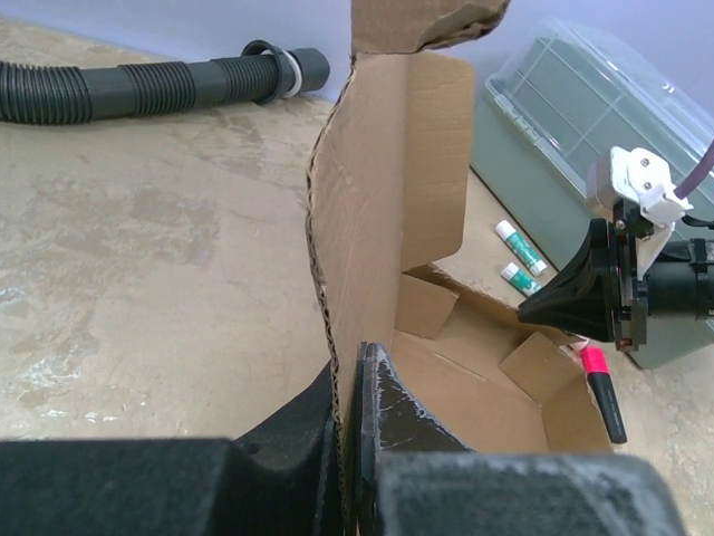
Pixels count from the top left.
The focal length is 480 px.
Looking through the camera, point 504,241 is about 24 in away.
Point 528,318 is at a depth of 16 in.
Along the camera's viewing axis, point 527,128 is 23 in out.
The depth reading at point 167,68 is 19 in.
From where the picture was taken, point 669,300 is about 12 in away.
